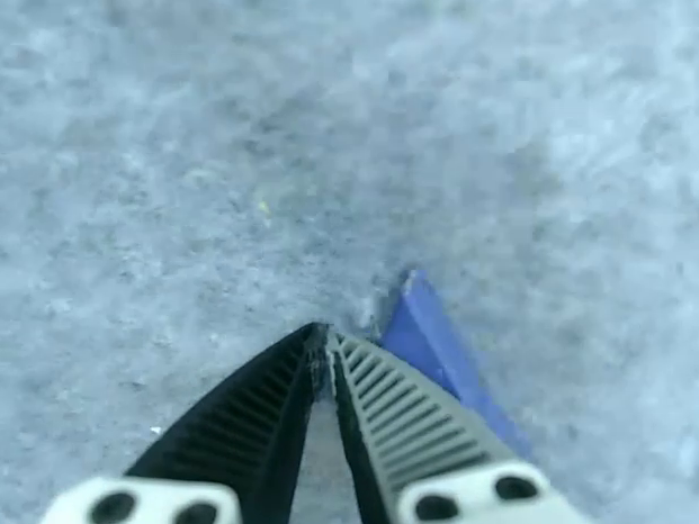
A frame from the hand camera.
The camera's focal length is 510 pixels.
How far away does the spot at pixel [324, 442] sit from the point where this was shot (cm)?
Approximately 14.1 centimeters.
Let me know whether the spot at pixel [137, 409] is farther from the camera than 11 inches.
No.
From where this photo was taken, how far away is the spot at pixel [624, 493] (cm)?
Approximately 16.7 centimeters.
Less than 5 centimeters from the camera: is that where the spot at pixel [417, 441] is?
No.
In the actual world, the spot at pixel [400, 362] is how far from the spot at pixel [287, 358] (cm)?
Approximately 2.5 centimeters.
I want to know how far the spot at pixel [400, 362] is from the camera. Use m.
Approximately 0.111 meters.
